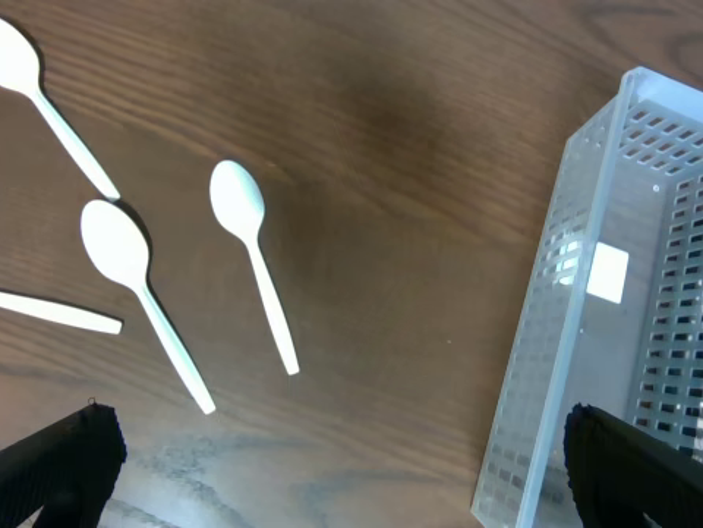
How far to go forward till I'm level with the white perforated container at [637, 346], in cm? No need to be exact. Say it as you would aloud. twenty-four centimetres
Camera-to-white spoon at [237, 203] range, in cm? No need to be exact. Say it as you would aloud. thirty-six centimetres
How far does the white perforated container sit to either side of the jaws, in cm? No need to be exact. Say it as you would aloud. twenty-four centimetres right
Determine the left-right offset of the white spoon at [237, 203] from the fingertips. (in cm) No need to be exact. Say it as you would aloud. seven centimetres left
